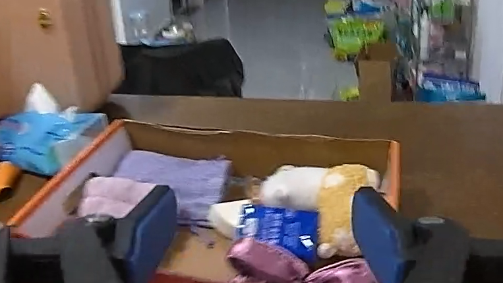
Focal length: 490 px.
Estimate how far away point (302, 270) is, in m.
0.375
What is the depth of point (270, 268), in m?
0.363
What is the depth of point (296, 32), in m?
3.646
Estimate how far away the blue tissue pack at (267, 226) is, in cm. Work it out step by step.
True span ≈ 7.5 cm
Opposite edges: (239, 219), (317, 239)
Span in pixels = sqrt((317 - 239)^2 + (239 - 219)^2) = 81 px
Depth = focal length * true span / span in pixels = 490 * 7.5 / 81 = 45.4 cm
